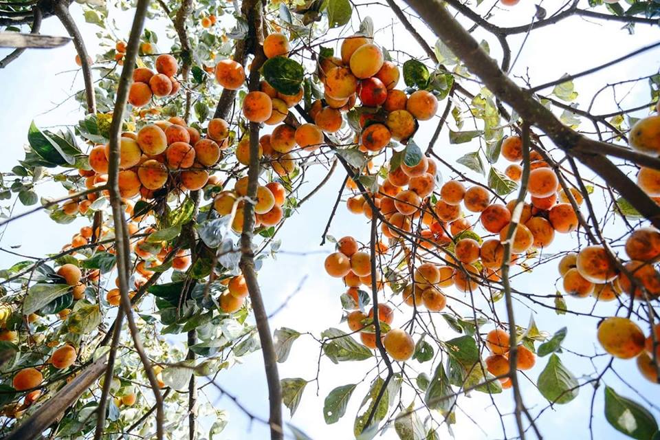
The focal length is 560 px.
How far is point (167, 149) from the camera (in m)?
0.979
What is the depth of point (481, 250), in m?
0.978
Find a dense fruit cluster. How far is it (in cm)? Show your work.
Position in the image: (155, 81)
Opposite edges: (128, 102), (177, 63)
Size in pixels = √((177 - 128)² + (102 - 63)²) = 63 px
True size ≈ 12.9 cm
Distance = focal length · true size / size in pixels = 560 · 12.9 / 63 = 114.7 cm
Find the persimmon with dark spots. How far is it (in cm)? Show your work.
Position in the image: (621, 337)
Opposite edges: (599, 324), (642, 350)
Size in pixels = √((642 - 599)² + (350 - 324)²) = 50 px
True size ≈ 6.1 cm
Distance = focal length · true size / size in pixels = 560 · 6.1 / 50 = 68.3 cm
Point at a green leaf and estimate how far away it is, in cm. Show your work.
Position in the image: (372, 404)
Opposite edges: (357, 436), (384, 381)
Size in pixels = √((384 - 357)² + (436 - 381)²) = 61 px
True size ≈ 11.2 cm
Distance = focal length · true size / size in pixels = 560 · 11.2 / 61 = 102.8 cm
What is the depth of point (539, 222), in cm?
95.4
